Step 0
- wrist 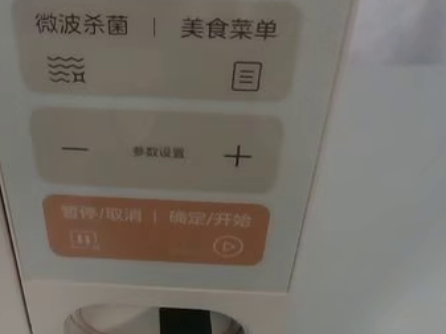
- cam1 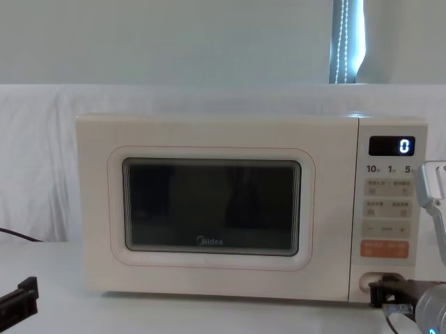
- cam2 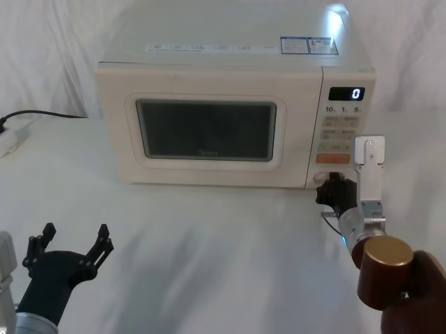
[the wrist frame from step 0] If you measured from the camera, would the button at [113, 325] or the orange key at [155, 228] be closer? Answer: the orange key
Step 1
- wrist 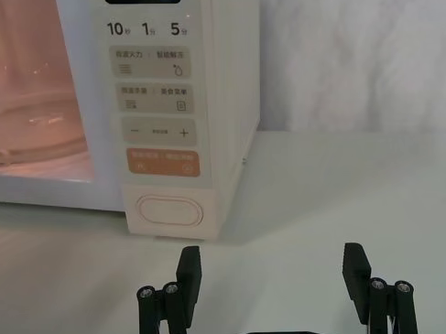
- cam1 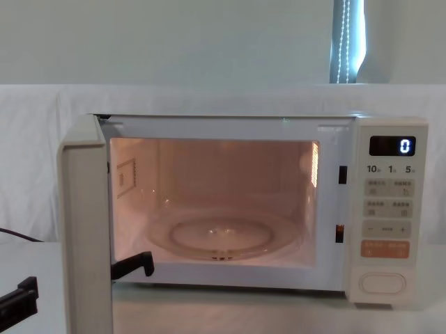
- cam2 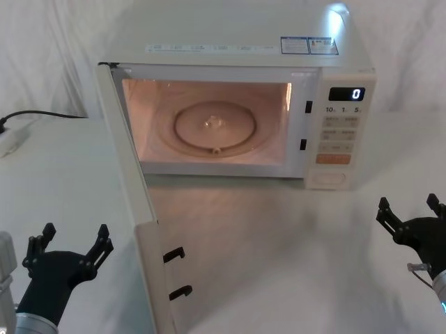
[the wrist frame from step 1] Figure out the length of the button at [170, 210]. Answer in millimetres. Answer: 55 mm
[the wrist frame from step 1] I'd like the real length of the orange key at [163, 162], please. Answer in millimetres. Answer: 58 mm
